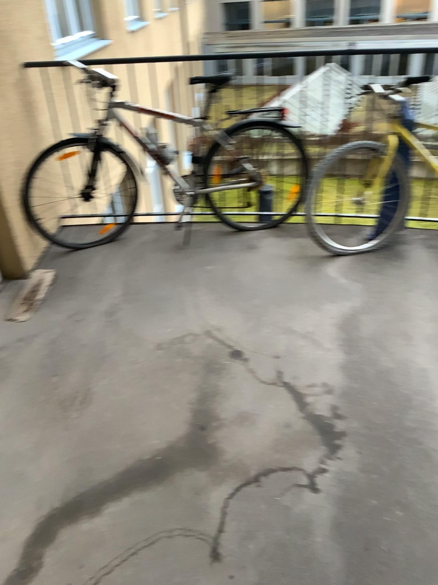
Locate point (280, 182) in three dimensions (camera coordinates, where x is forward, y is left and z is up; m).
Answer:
(3.03, -0.39, 0.65)

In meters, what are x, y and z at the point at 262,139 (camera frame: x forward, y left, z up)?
(2.93, -0.27, 0.89)

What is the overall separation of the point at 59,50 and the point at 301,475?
3.04 meters

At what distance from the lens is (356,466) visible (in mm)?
1578

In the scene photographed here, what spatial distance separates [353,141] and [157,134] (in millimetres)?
1136

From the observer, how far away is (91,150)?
2838 millimetres

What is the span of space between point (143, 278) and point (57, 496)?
4.42 ft

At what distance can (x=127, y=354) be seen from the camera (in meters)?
2.14

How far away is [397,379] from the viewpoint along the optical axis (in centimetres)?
190

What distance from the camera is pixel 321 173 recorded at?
104 inches

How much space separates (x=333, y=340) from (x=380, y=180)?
3.60ft

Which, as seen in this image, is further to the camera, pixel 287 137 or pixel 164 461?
pixel 287 137

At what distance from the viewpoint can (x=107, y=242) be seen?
3.12 m

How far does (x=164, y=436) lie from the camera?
174 centimetres

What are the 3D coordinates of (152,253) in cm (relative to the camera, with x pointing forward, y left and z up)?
(295, 40, 20)

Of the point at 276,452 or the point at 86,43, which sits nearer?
the point at 276,452

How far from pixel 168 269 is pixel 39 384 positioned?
1.01m

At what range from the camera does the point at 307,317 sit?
2291 millimetres

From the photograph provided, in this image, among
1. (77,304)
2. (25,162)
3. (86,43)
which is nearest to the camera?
(77,304)

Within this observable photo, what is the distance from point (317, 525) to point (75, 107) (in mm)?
3093

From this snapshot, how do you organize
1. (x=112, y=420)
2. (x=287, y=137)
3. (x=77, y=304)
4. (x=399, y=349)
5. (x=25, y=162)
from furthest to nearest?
(x=287, y=137)
(x=25, y=162)
(x=77, y=304)
(x=399, y=349)
(x=112, y=420)

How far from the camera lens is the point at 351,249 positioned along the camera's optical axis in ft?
9.25

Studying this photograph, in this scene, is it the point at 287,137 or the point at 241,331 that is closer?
the point at 241,331
